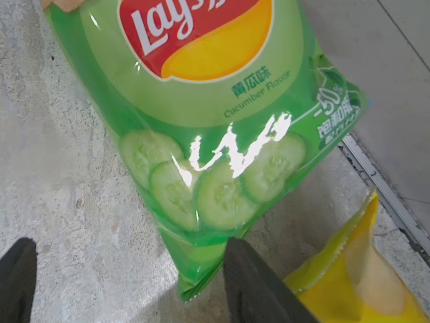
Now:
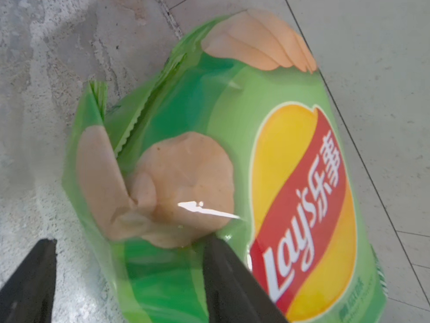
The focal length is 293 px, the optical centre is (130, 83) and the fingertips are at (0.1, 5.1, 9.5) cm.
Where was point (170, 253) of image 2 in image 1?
[69, 11]
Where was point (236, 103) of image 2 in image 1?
out of view
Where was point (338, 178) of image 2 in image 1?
out of view
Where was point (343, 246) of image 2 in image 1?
[242, 37]
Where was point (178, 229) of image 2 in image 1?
out of view
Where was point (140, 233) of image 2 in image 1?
out of view
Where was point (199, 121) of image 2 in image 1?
out of view
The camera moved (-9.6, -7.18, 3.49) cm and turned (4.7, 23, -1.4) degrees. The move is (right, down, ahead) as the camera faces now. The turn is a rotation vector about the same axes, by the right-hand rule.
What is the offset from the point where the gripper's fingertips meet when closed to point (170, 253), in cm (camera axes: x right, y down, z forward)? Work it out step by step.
Match in image 1: (69, 11)
Lens distortion: small
Without the rotation = (69, 11) rotated by (-4.7, -23, 1.4) degrees = (-69, 22)
Shift in x = -69 − 170 = -239 px
Pixels from centre = -69 − 130 = -199 px
Depth = (focal length × move right − pixels from centre × move ahead) ÷ shift = (293 × (-9.6) − (-199) × 3.49) ÷ (-239) = (-2812.8 − (-694.51)) ÷ (-239) = -2118.29 ÷ (-239) = 8.9 cm
Right of the camera ≈ 1.2 cm
Down from the camera ≈ 4.8 cm
From the fingertips = (right, down, depth) − fingertips = (1.2, 4.8, 8.9) − (0.1, 5.1, 9.5) = (1.1, -0.3, -0.6) cm
Would the fingertips close on that exact spot? yes
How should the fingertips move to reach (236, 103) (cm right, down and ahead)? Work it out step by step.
Match in image 1: out of view, so can't triangulate
Depth ≈ 10.6 cm
Right of the camera = (x − centre x) × depth ÷ focal length = (236 − 130) × 10.6 ÷ 293 = 3.8 cm
Down from the camera = (y − centre y) × depth ÷ focal length = (103 − 83) × 10.6 ÷ 293 = 0.7 cm
From the fingertips = (right, down, depth) − fingertips = (3.8, 0.7, 10.6) − (0.1, 5.1, 9.5) = (3.7, -4.4, 1.1) cm
Would the fingertips close on that exact spot? no
